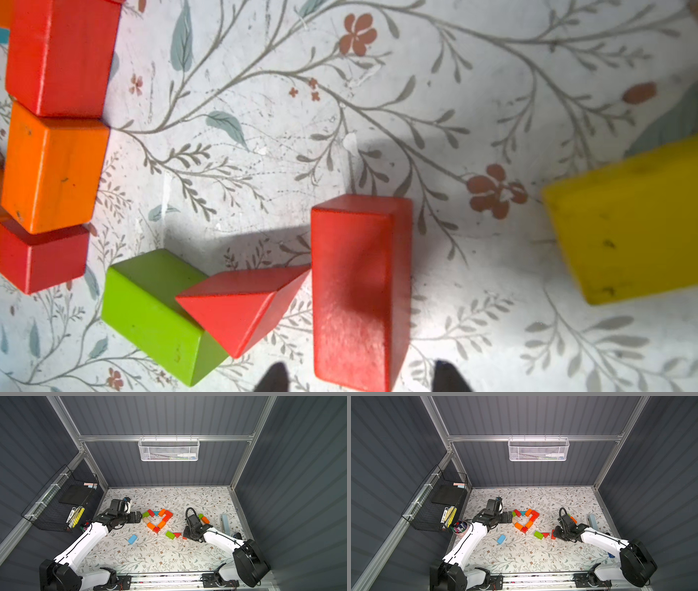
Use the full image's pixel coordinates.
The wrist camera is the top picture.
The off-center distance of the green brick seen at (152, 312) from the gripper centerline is 4 in left.
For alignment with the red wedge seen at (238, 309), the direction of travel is left.
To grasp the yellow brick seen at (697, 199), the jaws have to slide right.
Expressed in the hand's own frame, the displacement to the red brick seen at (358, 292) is 0 in left, 0 in up and 1 in forward.
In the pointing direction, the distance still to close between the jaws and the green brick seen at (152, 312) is 2 in.
